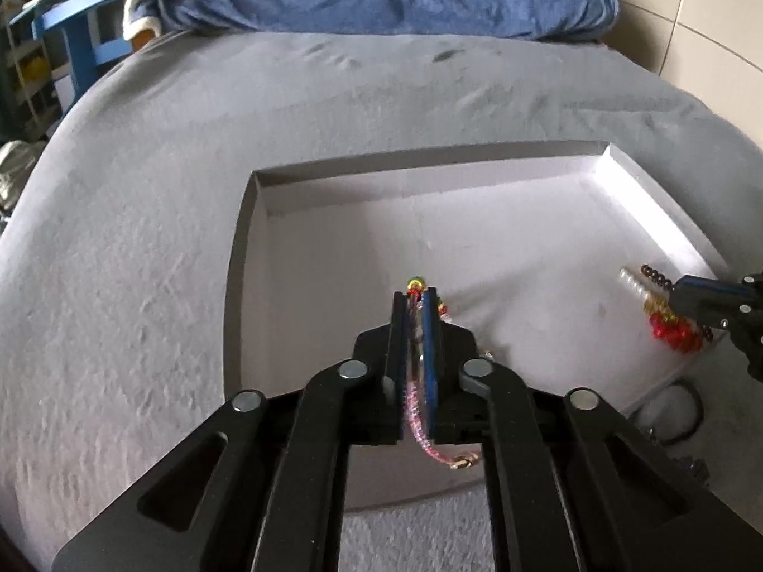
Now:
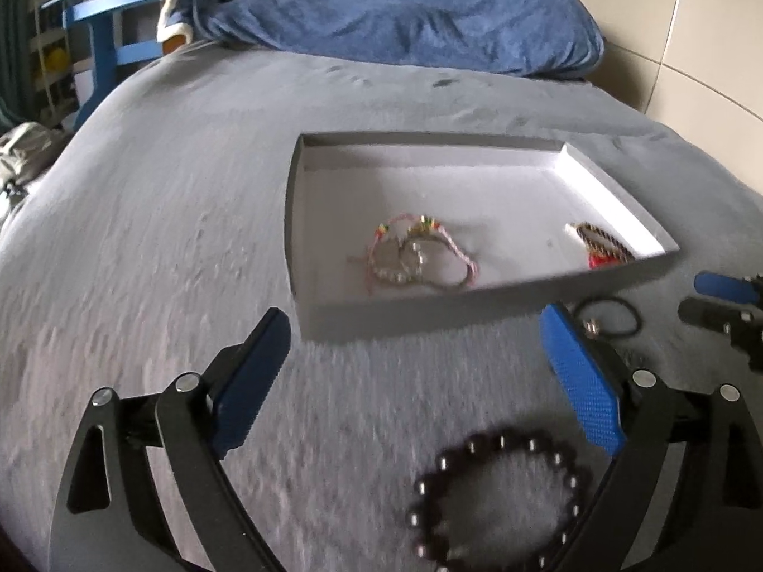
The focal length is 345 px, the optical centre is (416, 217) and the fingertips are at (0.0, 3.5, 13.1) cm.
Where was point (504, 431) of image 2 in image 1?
out of view
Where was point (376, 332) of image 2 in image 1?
[381, 504]
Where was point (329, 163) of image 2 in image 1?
[300, 203]
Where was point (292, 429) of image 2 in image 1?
out of view
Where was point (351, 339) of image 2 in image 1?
[348, 514]
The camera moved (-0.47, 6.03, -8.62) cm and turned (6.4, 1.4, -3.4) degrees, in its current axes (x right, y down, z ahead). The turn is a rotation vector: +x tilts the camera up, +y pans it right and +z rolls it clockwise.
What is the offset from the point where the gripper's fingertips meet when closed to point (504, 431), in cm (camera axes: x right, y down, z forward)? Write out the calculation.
Match in image 1: out of view, so can't triangulate
Estimated depth ~ 13.1 cm
Right of the camera ~ 4.0 cm
Down from the camera ~ 9.7 cm
Offset = (right, down, depth) - fingertips = (4.0, 9.7, 13.1) - (0.0, 3.5, 13.1) = (4.0, 6.2, 0.0) cm
Between the fingers? no
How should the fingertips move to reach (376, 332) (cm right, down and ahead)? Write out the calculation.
Match in image 1: (381, 504)
Lens distortion: too large to triangulate
Estimated depth ~ 17.2 cm
Right of the camera ~ -2.1 cm
Down from the camera ~ 6.0 cm
Offset = (right, down, depth) - fingertips = (-2.1, 6.0, 17.2) - (0.0, 3.5, 13.1) = (-2.1, 2.5, 4.1) cm
Between the fingers? no
